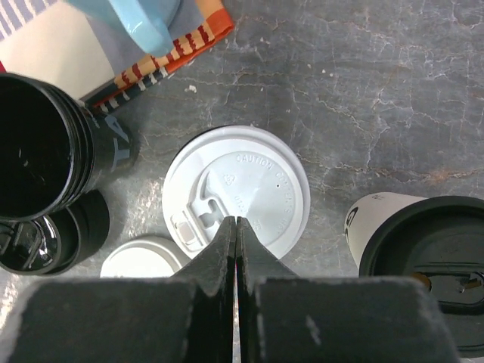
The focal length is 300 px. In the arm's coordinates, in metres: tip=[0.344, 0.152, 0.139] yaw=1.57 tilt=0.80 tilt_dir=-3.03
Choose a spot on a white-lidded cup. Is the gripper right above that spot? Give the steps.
White-lidded cup: at (236, 193)
Going straight down, the gripper lands at: (241, 215)
Offset right in the image: about -0.003 m
Offset up in the image: about 0.013 m
Image right, in the arm's axes = (cos(yaw), sin(yaw)) = (cos(1.57), sin(1.57)) = (0.001, 1.000)
Image up, in the arm's axes = (-sin(yaw), cos(yaw)) = (-1.000, 0.001)
Move = offset right * image right + offset up * image up = -0.003 * (0.001, 1.000) + 0.013 * (-1.000, 0.001) = (-0.013, -0.003) m
Target = tip + move = (0.344, 0.152) + (-0.013, -0.003) = (0.331, 0.149) m
Distance to move = sqrt((-0.013)^2 + (-0.003)^2) = 0.013 m
Lined up (within 0.02 m)? 0.013 < 0.02, so yes
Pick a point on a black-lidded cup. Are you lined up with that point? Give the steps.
Black-lidded cup: at (427, 253)
Going straight down, the gripper lands at: (241, 215)
Offset right in the image: about 0.093 m
Offset up in the image: about -0.015 m
Image right, in the arm's axes = (cos(yaw), sin(yaw)) = (cos(1.57), sin(1.57)) = (0.001, 1.000)
Image up, in the arm's axes = (-sin(yaw), cos(yaw)) = (-1.000, 0.001)
Move = offset right * image right + offset up * image up = 0.093 * (0.001, 1.000) + (-0.015) * (-1.000, 0.001) = (0.015, 0.093) m
Target = tip + move = (0.344, 0.152) + (0.015, 0.093) = (0.359, 0.245) m
Distance to move = sqrt(0.015^2 + 0.093^2) = 0.094 m
Lined up (within 0.02 m)? 0.094 >= 0.02, so no
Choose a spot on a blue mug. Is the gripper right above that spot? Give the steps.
Blue mug: at (129, 11)
Going straight down, the gripper lands at: (241, 215)
Offset right in the image: about -0.064 m
Offset up in the image: about 0.117 m
Image right, in the arm's axes = (cos(yaw), sin(yaw)) = (cos(1.57), sin(1.57)) = (0.001, 1.000)
Image up, in the arm's axes = (-sin(yaw), cos(yaw)) = (-1.000, 0.001)
Move = offset right * image right + offset up * image up = -0.064 * (0.001, 1.000) + 0.117 * (-1.000, 0.001) = (-0.117, -0.064) m
Target = tip + move = (0.344, 0.152) + (-0.117, -0.064) = (0.227, 0.088) m
Distance to move = sqrt((-0.117)^2 + (-0.064)^2) = 0.133 m
Lined up (within 0.02 m)? 0.133 >= 0.02, so no
